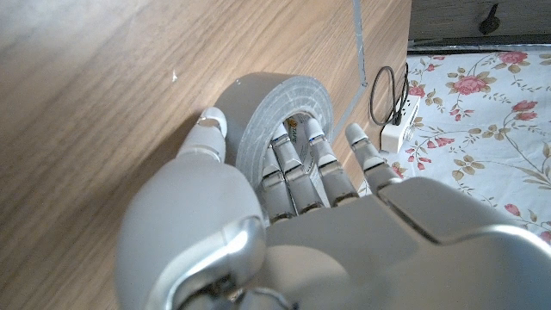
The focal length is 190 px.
**Question:** Depth-wise, which is further back, the tape roll near [280, 112] or point [442, 106]?
**Answer:** Point [442, 106]

**Question:** I want to know how far point [338, 114] is from the tape roll near [280, 112].
**Answer:** 23.1 centimetres

**Question:** Does point [438, 118] or point [51, 68] sit farther from the camera?
**Answer:** Point [438, 118]

**Question:** how far away is point [287, 163] from the camera in this shot
**Answer:** 11.7 centimetres

**Question:** Distance of point [89, 261] from camera < 30 centimetres? (yes/no)
**Answer:** Yes

**Question:** what depth is point [338, 114] at
**Answer:** 31.9 centimetres

**Question:** How far away does point [439, 134] sit from the point where this was shot?
**Answer:** 52.2 centimetres

